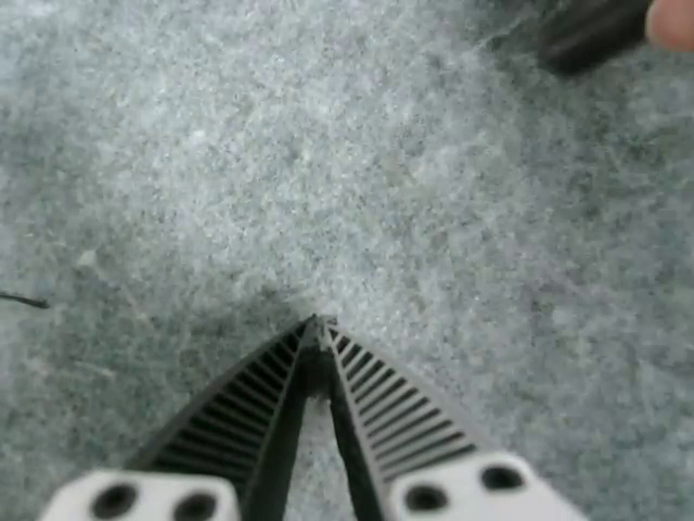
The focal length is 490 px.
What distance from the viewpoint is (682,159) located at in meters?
0.140

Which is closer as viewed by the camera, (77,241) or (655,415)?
(655,415)

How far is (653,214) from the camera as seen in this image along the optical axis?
5.46 inches

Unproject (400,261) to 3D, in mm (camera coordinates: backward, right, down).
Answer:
(-143, 16, 0)

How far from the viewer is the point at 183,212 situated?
151 millimetres

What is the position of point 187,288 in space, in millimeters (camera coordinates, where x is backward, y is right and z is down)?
(-148, -48, 8)

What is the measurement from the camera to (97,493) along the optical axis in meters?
0.068

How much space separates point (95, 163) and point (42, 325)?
0.172ft

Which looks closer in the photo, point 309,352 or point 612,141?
point 309,352

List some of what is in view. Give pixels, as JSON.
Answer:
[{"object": "black sleeve", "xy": [591, 27]}]

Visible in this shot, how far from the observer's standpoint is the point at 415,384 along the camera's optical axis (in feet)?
0.319

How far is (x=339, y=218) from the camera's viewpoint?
0.480 feet

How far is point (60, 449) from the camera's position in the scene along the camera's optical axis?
144 millimetres

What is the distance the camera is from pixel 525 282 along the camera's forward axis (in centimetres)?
13.9

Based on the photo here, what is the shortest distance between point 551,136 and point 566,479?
0.096 m

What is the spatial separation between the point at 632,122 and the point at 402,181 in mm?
69

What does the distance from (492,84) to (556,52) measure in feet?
0.063
